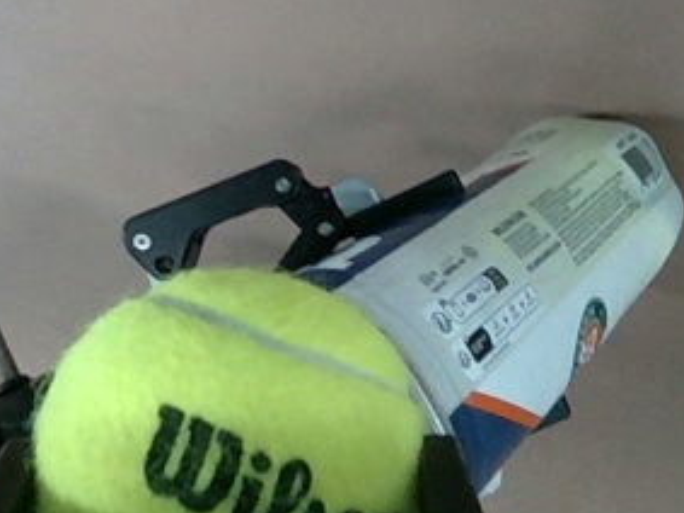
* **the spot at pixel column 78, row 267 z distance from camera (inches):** 25.2
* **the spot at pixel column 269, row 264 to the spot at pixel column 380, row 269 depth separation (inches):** 11.1
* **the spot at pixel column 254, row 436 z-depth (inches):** 5.1
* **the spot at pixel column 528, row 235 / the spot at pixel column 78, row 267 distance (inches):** 17.2
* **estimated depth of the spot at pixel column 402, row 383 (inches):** 5.8
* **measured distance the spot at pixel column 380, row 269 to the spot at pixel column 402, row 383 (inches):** 3.6
